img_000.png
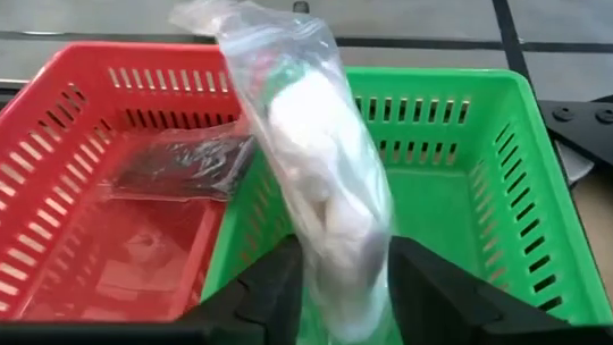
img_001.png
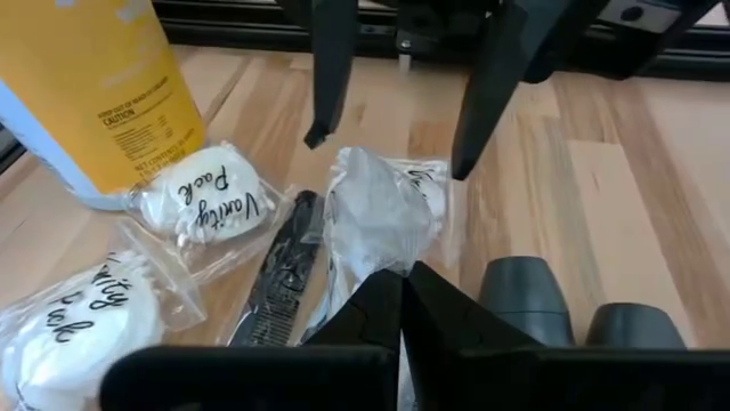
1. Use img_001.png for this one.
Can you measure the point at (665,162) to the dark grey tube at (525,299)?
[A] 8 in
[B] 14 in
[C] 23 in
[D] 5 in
A
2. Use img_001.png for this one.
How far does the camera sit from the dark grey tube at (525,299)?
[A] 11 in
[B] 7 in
B
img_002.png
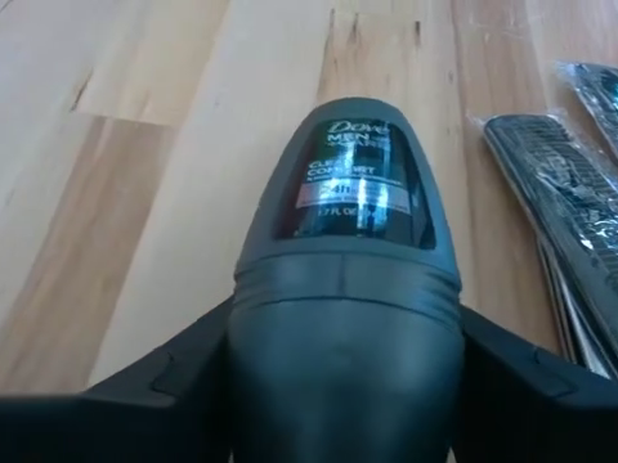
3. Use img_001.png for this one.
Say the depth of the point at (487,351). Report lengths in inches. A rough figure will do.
2 in
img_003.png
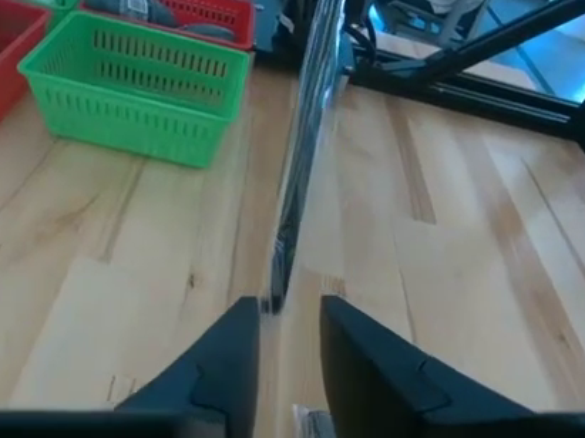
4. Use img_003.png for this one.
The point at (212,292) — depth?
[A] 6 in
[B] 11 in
B
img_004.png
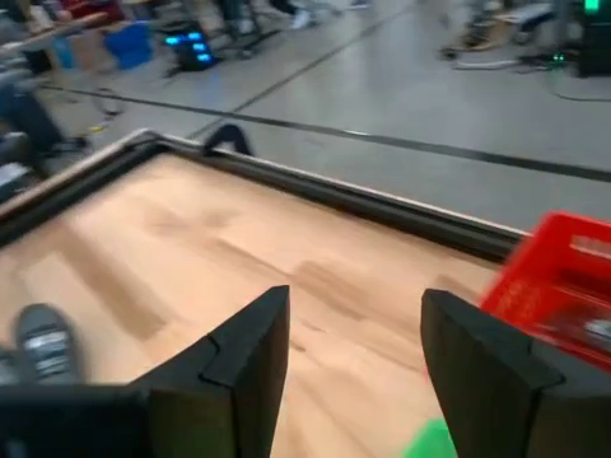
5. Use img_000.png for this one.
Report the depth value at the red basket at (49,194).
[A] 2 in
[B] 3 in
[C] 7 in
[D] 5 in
C
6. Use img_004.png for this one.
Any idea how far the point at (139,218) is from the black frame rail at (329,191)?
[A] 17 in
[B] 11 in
B
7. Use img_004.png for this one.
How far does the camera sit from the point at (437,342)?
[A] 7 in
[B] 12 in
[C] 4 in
C
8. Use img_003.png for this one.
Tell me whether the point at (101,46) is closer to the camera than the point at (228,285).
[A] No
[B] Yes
A
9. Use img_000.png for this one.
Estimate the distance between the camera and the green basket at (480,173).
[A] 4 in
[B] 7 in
B
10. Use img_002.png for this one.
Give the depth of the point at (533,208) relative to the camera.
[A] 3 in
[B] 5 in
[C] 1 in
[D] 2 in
B
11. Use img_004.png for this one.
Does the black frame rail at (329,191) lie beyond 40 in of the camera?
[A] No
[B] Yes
A
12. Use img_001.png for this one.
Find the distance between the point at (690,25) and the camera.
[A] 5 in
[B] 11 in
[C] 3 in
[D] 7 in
A
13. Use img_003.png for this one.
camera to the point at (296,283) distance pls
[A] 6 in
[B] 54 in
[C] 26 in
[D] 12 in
D
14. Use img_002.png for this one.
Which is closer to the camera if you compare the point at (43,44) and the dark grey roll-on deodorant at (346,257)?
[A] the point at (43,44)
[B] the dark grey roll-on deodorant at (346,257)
B
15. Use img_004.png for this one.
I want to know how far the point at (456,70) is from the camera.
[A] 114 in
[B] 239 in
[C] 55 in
A
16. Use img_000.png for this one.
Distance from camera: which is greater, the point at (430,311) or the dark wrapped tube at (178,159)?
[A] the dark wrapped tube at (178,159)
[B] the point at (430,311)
A
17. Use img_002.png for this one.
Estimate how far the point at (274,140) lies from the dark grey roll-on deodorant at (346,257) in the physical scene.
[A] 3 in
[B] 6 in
A
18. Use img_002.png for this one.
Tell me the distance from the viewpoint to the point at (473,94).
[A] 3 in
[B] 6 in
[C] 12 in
B
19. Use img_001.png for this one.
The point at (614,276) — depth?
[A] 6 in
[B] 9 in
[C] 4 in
B
